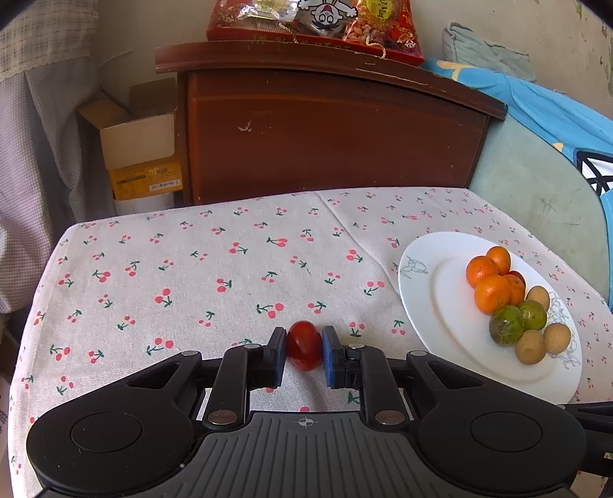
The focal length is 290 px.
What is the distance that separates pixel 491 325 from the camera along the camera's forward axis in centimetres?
17.6

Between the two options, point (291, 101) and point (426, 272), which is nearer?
point (426, 272)

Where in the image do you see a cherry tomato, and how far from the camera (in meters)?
(305, 345), 0.150 meters

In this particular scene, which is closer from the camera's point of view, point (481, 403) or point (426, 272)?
point (481, 403)

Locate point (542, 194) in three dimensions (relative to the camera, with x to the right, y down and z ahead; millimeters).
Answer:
(342, -103, 303)

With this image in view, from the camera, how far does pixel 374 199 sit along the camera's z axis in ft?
1.06

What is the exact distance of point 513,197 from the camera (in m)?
0.35

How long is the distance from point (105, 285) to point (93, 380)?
0.270 ft

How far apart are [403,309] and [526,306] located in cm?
11.2

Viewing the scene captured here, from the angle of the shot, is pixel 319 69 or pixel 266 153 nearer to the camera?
pixel 319 69

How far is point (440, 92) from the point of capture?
0.938 ft

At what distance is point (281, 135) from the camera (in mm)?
294

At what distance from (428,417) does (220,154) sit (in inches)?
12.04

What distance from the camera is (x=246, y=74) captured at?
23.7 cm

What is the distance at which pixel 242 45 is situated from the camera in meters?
0.20

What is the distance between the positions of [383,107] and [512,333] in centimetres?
28.0

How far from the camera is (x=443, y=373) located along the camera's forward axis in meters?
0.08

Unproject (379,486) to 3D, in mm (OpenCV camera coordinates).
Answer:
(13, 41, 40)
